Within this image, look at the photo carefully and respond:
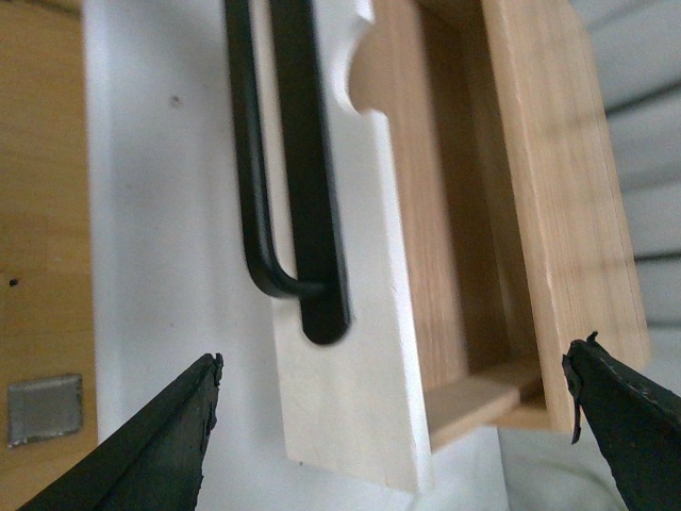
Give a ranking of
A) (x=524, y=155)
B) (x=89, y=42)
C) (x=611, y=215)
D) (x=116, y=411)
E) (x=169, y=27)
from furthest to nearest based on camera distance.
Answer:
(x=611, y=215) > (x=169, y=27) > (x=89, y=42) > (x=116, y=411) > (x=524, y=155)

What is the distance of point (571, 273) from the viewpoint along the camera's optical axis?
0.834ft

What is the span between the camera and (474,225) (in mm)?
346

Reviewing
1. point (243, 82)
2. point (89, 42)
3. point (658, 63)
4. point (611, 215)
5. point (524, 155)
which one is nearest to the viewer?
point (243, 82)

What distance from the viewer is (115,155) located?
0.29 metres

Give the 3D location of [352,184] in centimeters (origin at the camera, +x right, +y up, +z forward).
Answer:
(0.4, 2.9, 16.2)

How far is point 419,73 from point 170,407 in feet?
1.04

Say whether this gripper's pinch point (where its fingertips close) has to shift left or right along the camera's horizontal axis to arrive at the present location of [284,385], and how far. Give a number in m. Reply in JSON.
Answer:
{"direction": "left", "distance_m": 0.034}

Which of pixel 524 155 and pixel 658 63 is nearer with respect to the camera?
pixel 524 155

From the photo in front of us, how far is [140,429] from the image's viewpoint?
7.5 cm

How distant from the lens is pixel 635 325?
1.206ft

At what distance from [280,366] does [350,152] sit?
0.333ft

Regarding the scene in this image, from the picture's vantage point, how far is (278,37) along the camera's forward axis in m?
0.18

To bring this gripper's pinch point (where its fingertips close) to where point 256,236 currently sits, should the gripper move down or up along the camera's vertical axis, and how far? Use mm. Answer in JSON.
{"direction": "up", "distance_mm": 31}

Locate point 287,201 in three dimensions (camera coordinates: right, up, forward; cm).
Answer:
(-2.3, 2.6, 18.4)

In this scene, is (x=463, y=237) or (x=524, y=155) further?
(x=463, y=237)

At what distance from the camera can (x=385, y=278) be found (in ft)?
0.49

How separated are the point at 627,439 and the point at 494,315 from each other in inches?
10.58

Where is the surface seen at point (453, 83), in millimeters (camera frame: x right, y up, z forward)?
(98, 154, 366)

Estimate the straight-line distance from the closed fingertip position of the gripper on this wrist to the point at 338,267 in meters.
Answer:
0.07

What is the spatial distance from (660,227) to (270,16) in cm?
43.8

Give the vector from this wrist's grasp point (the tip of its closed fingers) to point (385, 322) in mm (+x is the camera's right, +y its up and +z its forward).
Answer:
(8, 1, 50)

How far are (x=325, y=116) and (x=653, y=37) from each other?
0.44 metres

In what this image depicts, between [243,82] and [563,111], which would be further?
[563,111]

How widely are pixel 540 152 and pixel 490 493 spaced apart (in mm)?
484

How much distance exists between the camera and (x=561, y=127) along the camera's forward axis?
0.976 feet

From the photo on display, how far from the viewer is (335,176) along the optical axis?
6.61 inches
